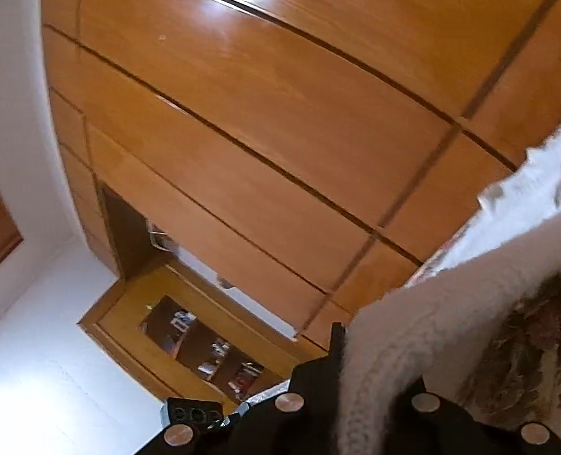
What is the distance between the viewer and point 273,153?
949 mm

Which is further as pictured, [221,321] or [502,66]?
[221,321]

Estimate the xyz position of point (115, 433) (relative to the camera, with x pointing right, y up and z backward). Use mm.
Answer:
(-1552, -1732, -2500)

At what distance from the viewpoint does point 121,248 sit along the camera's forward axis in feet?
8.093

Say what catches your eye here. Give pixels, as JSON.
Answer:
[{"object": "knit", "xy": [501, 277]}]

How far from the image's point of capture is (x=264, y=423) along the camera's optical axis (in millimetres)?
71

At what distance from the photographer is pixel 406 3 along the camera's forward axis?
522 millimetres

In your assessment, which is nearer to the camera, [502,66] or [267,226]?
[502,66]

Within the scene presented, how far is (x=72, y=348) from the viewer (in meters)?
2.661

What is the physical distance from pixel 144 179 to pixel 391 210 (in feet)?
3.458

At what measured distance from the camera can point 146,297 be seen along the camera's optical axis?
2.971 meters

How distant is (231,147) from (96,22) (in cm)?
76.7

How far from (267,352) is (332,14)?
9.320 feet

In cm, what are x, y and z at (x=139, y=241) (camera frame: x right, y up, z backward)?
(-111.5, -9.3, -263.0)

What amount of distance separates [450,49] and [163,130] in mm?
941

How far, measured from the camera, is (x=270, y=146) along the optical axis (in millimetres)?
939

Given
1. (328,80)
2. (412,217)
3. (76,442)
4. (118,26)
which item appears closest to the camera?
(328,80)

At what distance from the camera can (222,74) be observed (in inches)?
34.42
